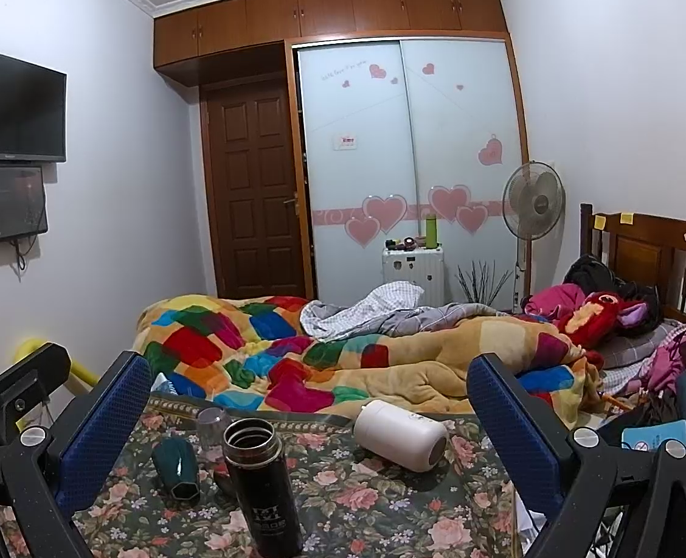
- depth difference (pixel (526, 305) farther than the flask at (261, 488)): 1.24 m.
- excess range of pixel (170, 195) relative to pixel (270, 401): 1.68 m.
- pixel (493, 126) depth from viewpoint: 2.20 m.
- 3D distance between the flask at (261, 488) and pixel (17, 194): 1.45 m.
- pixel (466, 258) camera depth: 2.38 m.
